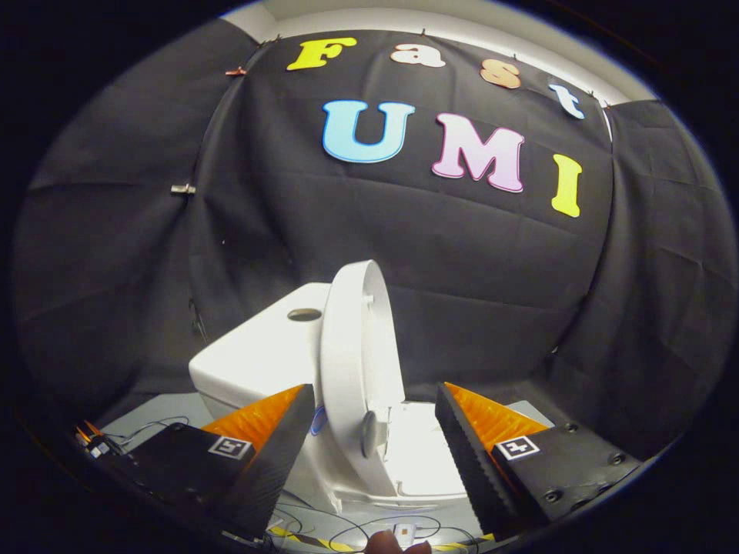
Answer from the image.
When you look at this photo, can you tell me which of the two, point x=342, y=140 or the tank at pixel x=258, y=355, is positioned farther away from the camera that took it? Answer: Point x=342, y=140.
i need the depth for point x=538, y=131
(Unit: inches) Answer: ~27.5 inches.
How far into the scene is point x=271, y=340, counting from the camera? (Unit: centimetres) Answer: ~25.0 centimetres.
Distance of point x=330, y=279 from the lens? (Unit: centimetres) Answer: ~87.6 centimetres.
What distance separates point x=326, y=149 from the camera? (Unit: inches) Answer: ~30.7 inches.
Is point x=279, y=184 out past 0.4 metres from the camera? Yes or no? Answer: Yes.
